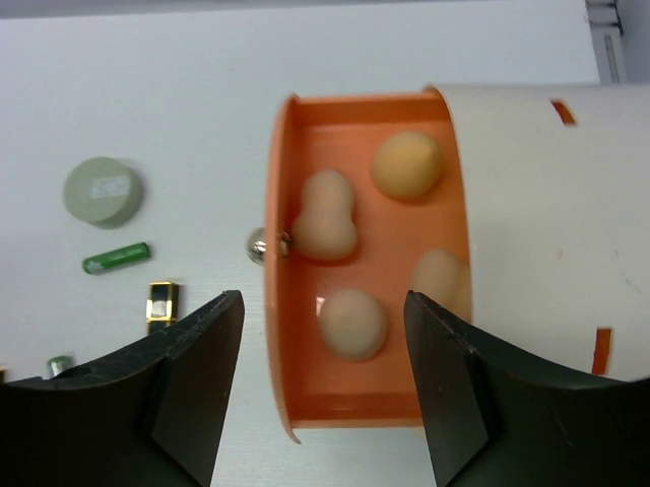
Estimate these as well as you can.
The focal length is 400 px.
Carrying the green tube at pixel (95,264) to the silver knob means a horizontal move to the right in the frame.
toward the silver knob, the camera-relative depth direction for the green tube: closer
